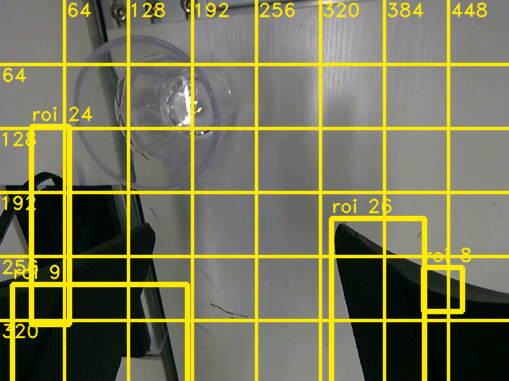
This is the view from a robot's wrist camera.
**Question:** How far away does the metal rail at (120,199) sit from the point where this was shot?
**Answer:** 28.5 cm.

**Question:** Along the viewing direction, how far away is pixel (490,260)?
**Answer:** 26.0 cm.

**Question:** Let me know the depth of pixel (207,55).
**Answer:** 23.5 cm.

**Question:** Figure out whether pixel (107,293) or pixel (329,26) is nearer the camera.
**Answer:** Pixel (107,293).

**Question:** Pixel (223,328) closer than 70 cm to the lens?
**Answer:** Yes.

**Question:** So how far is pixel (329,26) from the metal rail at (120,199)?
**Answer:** 22.4 cm.

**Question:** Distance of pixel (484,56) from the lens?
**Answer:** 21.2 cm.

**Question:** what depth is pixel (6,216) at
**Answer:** 21.9 cm.

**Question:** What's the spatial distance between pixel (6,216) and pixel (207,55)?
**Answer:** 18.6 cm.

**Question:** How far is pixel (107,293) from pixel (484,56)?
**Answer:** 26.5 cm.

